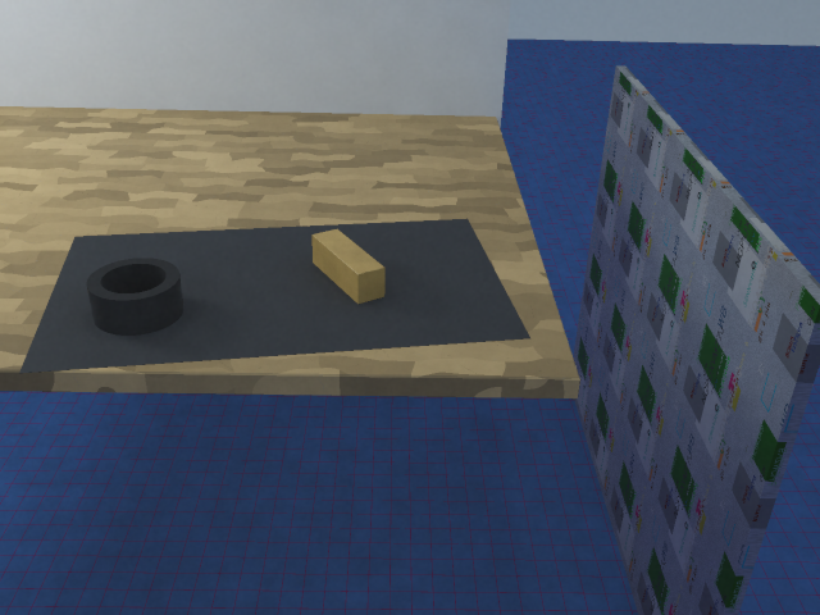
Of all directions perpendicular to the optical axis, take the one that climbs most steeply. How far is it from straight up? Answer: roughly 30 deg
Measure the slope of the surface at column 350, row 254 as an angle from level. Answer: roughly 0 deg
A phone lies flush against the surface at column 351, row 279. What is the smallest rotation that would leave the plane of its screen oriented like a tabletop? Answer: roughly 90 deg
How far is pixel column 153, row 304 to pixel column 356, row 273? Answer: roughly 24.6 centimeters
